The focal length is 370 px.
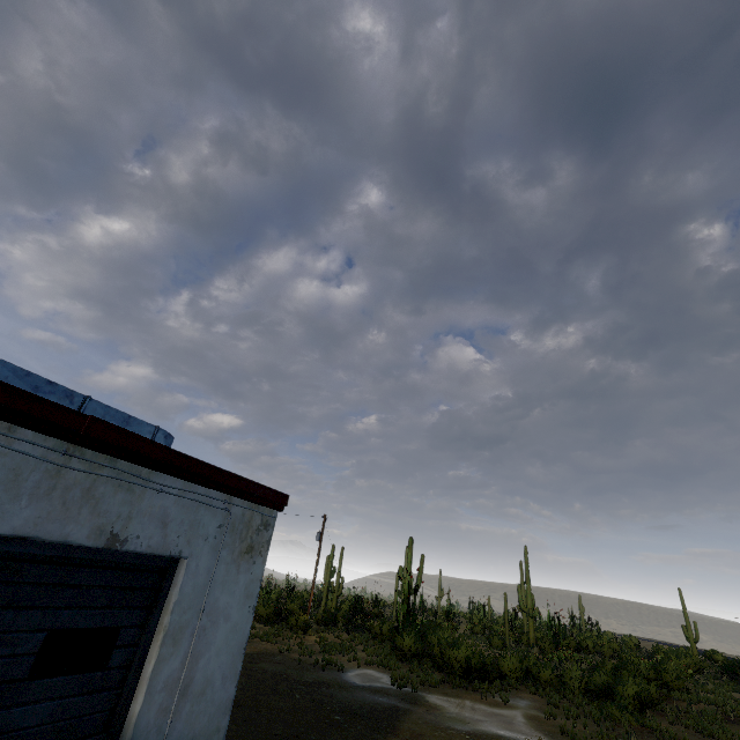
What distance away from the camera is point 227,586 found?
4.71 m

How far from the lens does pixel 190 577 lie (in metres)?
4.26

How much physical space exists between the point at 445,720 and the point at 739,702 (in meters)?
24.7

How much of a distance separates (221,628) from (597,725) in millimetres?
18453

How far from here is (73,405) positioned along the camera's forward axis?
14.7ft

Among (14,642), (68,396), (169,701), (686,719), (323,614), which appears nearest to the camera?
(14,642)

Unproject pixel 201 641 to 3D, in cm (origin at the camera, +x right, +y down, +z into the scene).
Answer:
(-196, 315, 430)

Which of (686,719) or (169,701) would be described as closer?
(169,701)

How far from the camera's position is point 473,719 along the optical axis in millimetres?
13273

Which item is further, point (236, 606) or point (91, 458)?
point (236, 606)

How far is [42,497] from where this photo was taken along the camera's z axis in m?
3.13

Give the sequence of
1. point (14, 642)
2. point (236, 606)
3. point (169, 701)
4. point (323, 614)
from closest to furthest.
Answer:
1. point (14, 642)
2. point (169, 701)
3. point (236, 606)
4. point (323, 614)

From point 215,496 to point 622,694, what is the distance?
75.2ft

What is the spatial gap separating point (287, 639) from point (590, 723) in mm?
16749

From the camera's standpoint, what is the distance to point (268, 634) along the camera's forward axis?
2206cm

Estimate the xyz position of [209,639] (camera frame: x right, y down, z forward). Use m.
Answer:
(-1.91, 3.21, 4.40)

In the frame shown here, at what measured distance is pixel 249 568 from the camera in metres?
5.06

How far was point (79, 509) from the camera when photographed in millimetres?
3357

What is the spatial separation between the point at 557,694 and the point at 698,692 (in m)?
15.5

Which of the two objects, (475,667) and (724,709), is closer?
(475,667)

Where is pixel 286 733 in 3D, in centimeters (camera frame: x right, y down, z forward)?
(-210, 909, 925)

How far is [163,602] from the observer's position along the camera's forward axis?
4.07 meters

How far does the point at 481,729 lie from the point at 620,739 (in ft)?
19.3
